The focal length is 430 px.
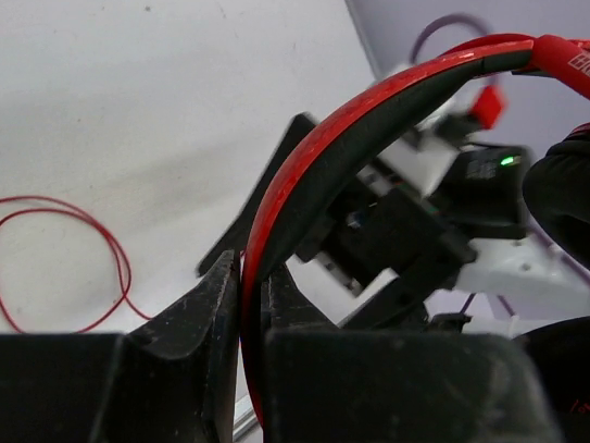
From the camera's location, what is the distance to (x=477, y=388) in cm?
3.2

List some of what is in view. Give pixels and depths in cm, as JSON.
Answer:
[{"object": "red-and-black headband", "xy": [365, 133], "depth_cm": 11.8}]

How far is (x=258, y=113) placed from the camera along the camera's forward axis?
59.1cm

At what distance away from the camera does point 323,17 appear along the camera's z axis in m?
0.708

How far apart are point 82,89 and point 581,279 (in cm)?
50.3

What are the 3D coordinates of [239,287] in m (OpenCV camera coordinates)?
(-0.015, 0.018, 0.116)

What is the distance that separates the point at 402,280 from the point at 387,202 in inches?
1.86

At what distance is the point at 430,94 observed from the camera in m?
0.120

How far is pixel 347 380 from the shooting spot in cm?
3.2

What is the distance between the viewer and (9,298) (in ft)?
1.231

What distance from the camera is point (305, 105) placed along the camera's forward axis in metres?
0.651

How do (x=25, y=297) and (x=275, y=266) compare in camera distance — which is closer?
(x=275, y=266)

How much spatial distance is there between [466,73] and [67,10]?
477 millimetres

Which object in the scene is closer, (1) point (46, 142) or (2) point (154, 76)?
(1) point (46, 142)

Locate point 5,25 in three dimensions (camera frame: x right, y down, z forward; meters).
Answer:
(-0.290, -0.196, 0.404)

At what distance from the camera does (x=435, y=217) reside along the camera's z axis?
0.828 ft

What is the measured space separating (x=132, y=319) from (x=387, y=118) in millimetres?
401

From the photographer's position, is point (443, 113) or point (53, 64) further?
point (53, 64)
